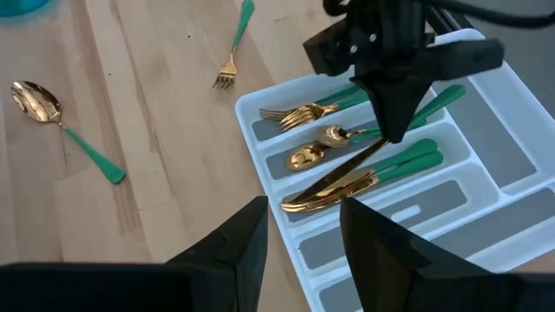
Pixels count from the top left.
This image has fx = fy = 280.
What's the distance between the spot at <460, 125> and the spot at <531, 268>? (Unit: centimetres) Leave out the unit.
19.7
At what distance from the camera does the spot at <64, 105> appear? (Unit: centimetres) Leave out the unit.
39.9
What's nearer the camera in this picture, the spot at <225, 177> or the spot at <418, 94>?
spot at <418, 94>
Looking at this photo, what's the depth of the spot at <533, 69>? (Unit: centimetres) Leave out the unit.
46.1
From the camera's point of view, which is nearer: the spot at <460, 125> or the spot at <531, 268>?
spot at <531, 268>
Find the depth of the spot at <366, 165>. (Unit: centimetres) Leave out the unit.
37.6
